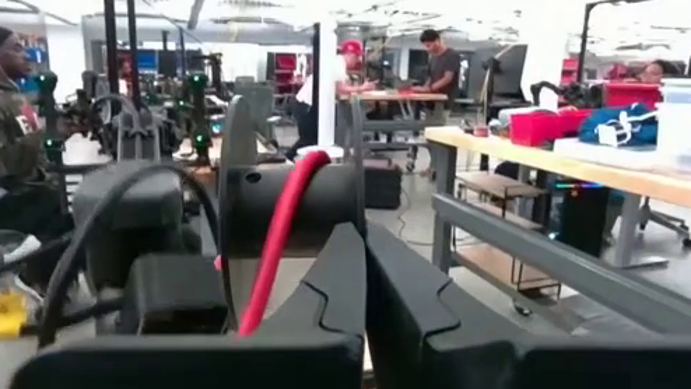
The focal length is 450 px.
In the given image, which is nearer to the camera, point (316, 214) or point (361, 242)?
point (361, 242)

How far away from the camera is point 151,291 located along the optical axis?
8.81 inches

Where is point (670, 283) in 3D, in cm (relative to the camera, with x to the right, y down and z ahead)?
(194.2, 52.8, 285.1)

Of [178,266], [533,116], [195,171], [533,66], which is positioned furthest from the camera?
[533,66]

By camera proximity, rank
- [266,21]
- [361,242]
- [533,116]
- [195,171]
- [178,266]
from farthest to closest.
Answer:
[266,21] > [195,171] > [533,116] > [178,266] > [361,242]

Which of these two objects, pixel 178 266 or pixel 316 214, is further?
pixel 178 266

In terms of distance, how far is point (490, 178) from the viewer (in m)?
2.00

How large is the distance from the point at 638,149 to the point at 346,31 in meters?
4.55

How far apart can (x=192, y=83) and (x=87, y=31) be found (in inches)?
160.09

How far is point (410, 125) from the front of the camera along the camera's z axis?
17.134 feet

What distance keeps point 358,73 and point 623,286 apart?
4.41 metres

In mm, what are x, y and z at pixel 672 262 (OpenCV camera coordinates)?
(2167, 447, 3161)

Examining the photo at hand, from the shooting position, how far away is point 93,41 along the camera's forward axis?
198.01 inches

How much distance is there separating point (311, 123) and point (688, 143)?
2680mm

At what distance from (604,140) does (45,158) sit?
210.9 centimetres

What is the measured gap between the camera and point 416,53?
217.08 inches

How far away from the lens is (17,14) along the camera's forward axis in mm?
4869

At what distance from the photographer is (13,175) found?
1.83 meters

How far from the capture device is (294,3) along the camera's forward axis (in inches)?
203.72

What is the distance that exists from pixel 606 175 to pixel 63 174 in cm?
199.0

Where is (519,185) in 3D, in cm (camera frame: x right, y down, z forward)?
(69.5, -3.9, 186.1)

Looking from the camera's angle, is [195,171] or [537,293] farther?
[195,171]

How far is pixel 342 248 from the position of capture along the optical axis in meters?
0.09
